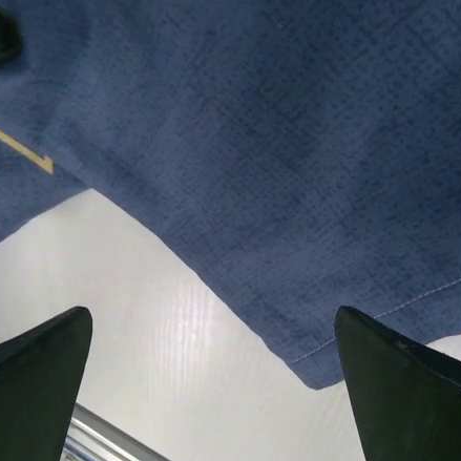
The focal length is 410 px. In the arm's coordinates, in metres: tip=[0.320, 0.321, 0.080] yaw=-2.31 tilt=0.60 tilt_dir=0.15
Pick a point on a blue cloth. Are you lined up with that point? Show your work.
Blue cloth: at (329, 154)
Where the gripper would land if it went straight down: (270, 247)
Error right in the image ≈ 0.022 m
Error up in the image ≈ 0.047 m
Image right, in the arm's axes = (cos(yaw), sin(yaw)) = (cos(-2.31), sin(-2.31)) = (-0.674, -0.739)
Image up, in the arm's axes = (-sin(yaw), cos(yaw)) = (0.739, -0.674)
Move = error right × image right + error up × image up = 0.022 × (-0.674, -0.739) + 0.047 × (0.739, -0.674) = (0.020, -0.048) m
New position = tip + move = (0.320, 0.321) + (0.020, -0.048) = (0.340, 0.273) m
Length of the move = √(0.020² + (-0.048)²) = 0.052 m
Lined up (within 0.02 m)? 0.052 ≥ 0.02, so no
